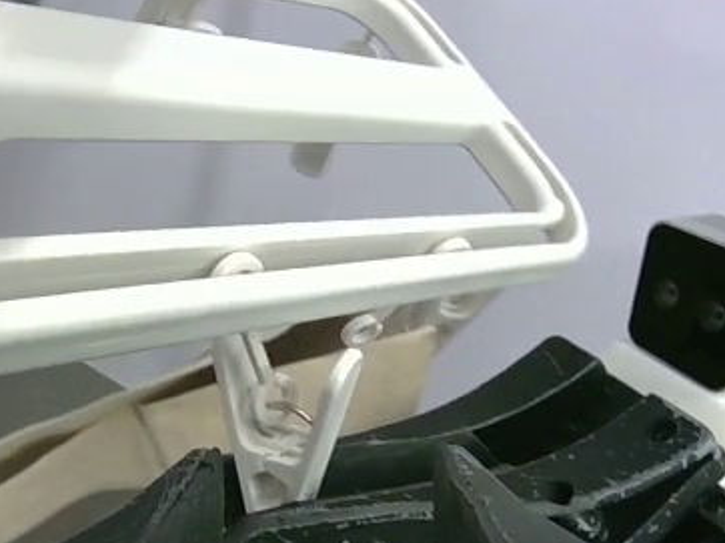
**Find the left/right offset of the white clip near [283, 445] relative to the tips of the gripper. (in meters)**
left by 0.010 meters

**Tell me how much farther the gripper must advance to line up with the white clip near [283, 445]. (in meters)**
about 0.019 meters

